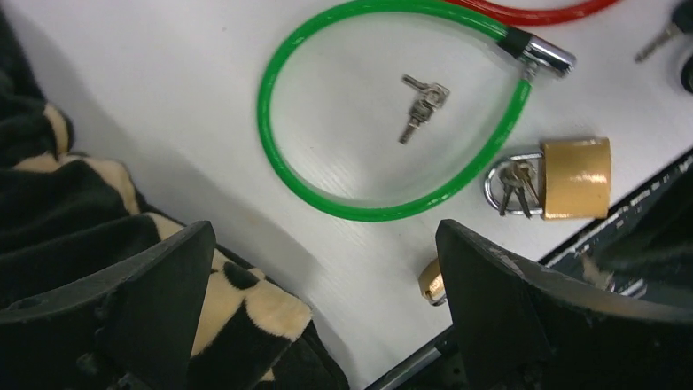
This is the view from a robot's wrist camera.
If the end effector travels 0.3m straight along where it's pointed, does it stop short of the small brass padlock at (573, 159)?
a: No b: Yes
a: No
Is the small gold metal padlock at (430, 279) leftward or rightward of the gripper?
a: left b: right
b: right
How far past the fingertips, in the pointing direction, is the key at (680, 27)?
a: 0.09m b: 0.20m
b: 0.20m
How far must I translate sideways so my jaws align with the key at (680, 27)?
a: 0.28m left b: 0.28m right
b: 0.28m right
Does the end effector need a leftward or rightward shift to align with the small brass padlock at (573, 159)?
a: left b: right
b: right
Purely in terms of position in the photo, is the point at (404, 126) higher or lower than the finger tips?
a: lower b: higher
b: higher
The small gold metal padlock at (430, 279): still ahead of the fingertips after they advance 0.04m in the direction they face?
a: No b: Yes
b: Yes
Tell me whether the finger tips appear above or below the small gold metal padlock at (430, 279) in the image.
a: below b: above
b: above
